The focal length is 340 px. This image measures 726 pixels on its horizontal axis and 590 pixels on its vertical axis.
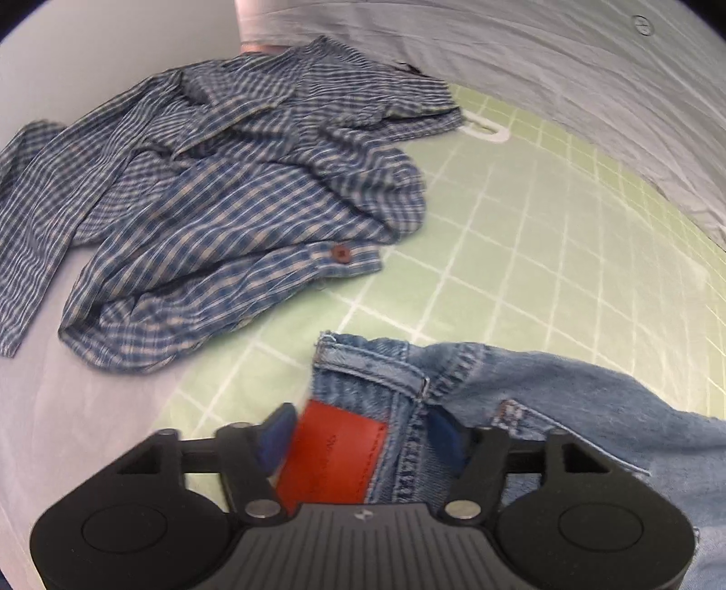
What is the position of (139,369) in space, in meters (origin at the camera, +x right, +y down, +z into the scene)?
(-0.129, 0.021, 0.166)

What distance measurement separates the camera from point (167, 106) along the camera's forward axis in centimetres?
27.4

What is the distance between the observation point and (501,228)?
23.1 cm

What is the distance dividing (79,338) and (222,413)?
11.5cm

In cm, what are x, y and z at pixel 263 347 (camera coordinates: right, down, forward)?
(-5.4, 0.8, 18.1)

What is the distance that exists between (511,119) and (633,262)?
22.1 centimetres

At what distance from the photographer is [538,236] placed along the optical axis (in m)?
0.231

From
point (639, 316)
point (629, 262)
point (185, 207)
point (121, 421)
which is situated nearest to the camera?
point (121, 421)

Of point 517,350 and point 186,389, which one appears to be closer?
point 186,389

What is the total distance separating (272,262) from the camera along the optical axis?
18.2 centimetres

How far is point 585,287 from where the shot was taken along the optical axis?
0.701 ft

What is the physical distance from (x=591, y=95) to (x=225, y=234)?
464 millimetres

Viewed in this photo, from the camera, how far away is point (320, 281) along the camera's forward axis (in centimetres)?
20.0

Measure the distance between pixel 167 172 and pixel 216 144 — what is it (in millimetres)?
59

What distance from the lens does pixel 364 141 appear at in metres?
0.209

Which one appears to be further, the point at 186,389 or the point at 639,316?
the point at 639,316

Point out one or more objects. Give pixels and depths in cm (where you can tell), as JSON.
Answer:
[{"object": "jeans", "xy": [522, 390]}, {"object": "green mat", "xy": [522, 218], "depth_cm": 23.9}]

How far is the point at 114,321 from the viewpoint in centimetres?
16.9
